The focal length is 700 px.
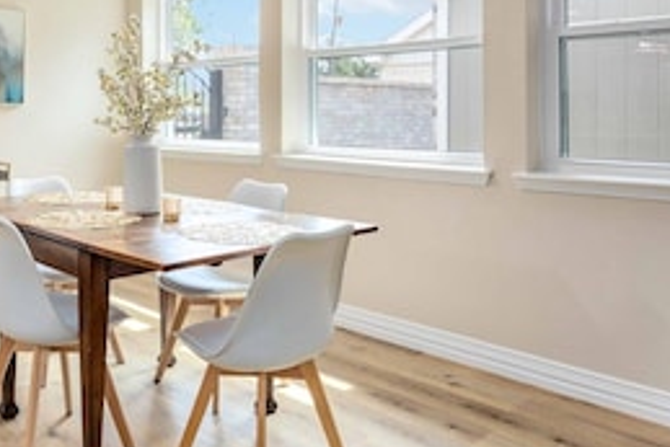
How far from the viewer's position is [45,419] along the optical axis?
256 cm

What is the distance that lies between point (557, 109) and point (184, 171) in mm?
2359

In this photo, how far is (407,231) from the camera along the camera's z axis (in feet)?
11.6

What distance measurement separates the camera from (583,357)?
10.2 ft

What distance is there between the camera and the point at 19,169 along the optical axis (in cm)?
435

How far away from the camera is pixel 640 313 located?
2952 millimetres

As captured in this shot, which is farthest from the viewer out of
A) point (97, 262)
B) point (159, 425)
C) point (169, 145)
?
point (169, 145)

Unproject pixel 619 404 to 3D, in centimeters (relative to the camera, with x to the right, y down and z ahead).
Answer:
(102, 65, 302)

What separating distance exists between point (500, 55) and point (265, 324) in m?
1.79

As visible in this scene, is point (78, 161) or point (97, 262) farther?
point (78, 161)

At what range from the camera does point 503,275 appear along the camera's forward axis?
3.28 m

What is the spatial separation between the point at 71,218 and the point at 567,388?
207 centimetres

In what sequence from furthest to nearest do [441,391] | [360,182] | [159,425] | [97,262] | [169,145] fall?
1. [169,145]
2. [360,182]
3. [441,391]
4. [159,425]
5. [97,262]

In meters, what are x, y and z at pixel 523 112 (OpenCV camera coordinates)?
(0.76, -0.49, 3.13)

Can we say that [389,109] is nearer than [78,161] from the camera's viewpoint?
Yes

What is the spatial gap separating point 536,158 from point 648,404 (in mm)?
997

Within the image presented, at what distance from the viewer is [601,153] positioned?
3126 millimetres

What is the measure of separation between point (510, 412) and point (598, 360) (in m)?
0.41

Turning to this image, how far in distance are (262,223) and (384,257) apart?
1.24 m

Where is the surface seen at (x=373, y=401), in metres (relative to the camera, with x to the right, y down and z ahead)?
(0.12, 0.67, 2.94)

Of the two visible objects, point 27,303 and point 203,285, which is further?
point 203,285

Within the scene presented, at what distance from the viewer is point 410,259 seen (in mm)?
3556

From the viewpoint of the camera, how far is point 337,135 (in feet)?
13.1
